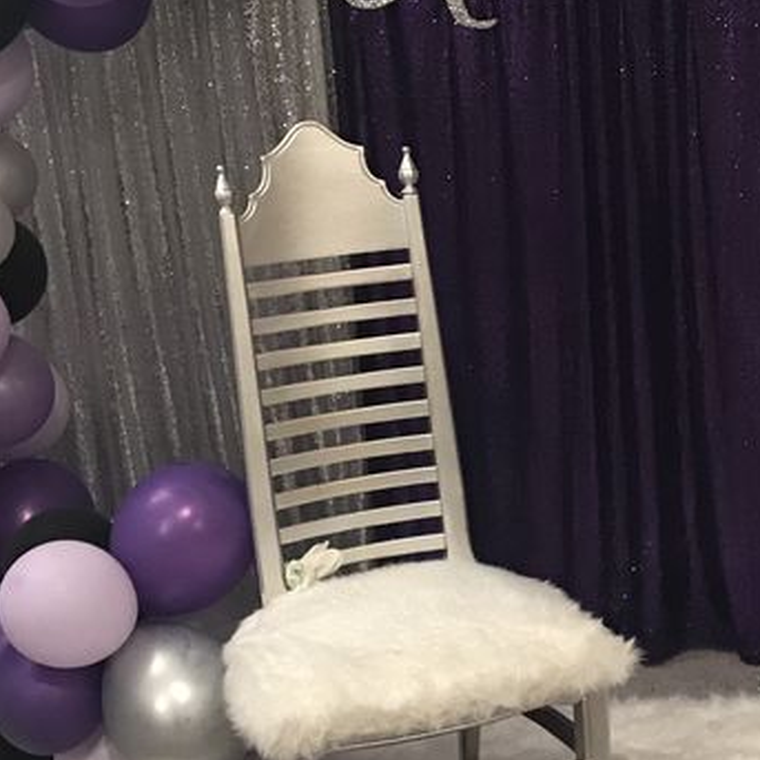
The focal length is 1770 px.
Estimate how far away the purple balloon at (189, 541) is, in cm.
269.7
